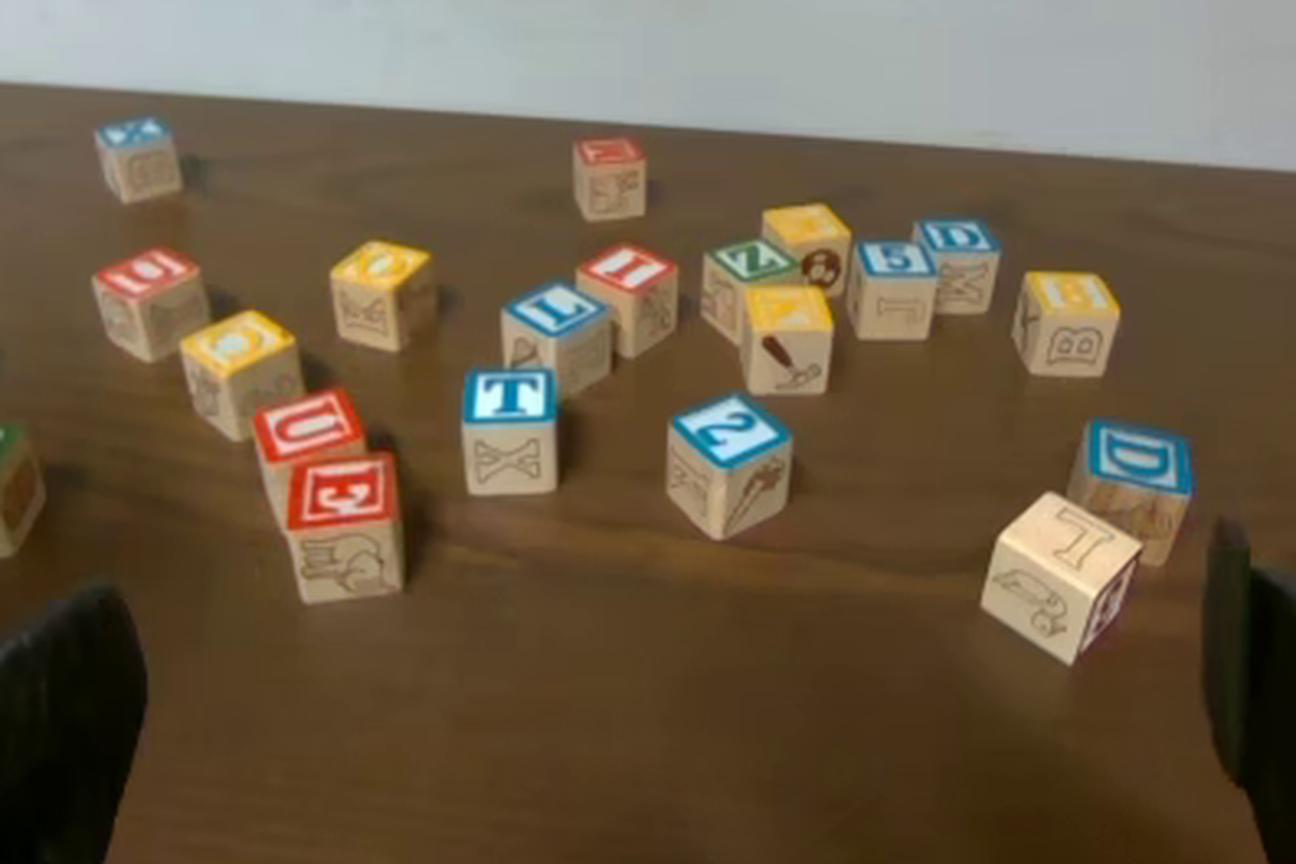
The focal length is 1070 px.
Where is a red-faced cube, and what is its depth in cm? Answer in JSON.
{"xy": [626, 279], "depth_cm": 41.5}
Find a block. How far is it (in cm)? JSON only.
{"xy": [1062, 554], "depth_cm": 29.9}
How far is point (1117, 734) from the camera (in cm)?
28.3
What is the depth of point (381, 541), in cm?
30.6
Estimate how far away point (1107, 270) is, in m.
0.497
